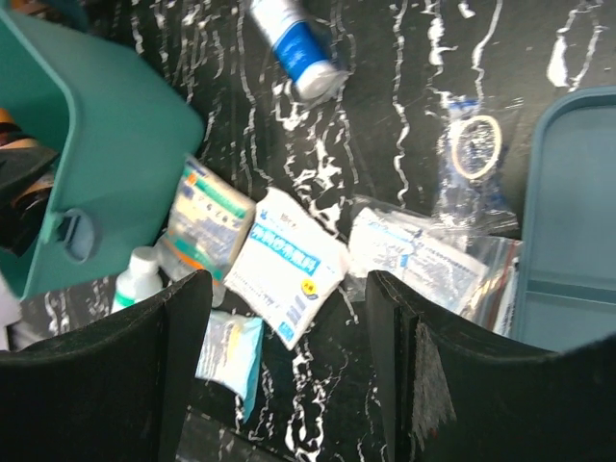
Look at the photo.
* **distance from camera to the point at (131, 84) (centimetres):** 31
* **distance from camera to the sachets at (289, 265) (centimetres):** 30
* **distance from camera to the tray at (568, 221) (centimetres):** 22
